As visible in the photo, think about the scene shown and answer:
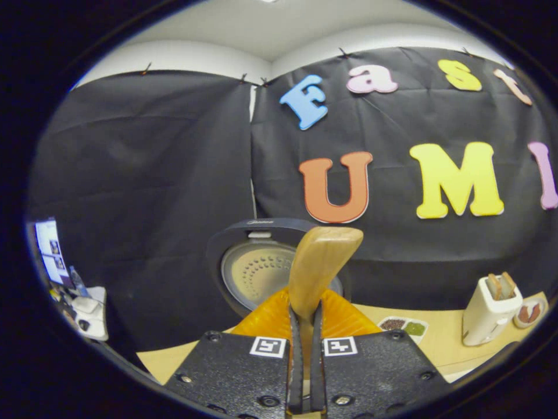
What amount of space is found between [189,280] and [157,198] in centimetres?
46.7

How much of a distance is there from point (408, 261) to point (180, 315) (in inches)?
41.59

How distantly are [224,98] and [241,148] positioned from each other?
46.2 centimetres

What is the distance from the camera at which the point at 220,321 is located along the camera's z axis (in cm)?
81.3

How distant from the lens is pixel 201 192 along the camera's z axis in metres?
0.88

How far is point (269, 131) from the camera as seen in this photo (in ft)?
2.82

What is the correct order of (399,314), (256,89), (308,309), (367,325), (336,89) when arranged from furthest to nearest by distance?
1. (256,89)
2. (336,89)
3. (399,314)
4. (308,309)
5. (367,325)

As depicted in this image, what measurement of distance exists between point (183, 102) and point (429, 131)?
1233 millimetres

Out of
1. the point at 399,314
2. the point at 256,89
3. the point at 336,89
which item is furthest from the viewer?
the point at 256,89

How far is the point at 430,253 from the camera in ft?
1.55

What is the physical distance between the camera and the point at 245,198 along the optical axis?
2.905 ft

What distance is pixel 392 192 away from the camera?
56.5 cm

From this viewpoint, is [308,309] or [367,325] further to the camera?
[308,309]

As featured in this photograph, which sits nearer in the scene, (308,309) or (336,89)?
(308,309)

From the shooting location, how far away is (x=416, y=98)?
47.3 cm

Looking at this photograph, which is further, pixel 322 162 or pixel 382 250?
pixel 322 162

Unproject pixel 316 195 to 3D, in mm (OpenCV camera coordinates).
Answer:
(146, -64, 718)

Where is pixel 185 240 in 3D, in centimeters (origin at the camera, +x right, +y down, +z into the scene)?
(-45.2, 16.1, 80.5)

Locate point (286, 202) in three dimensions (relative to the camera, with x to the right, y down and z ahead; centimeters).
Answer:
(3.0, -3.2, 78.7)

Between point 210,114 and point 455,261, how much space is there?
142.9 cm

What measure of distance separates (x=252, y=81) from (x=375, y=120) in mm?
928

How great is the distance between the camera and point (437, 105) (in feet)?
1.38

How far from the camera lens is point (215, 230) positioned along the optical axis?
909 millimetres
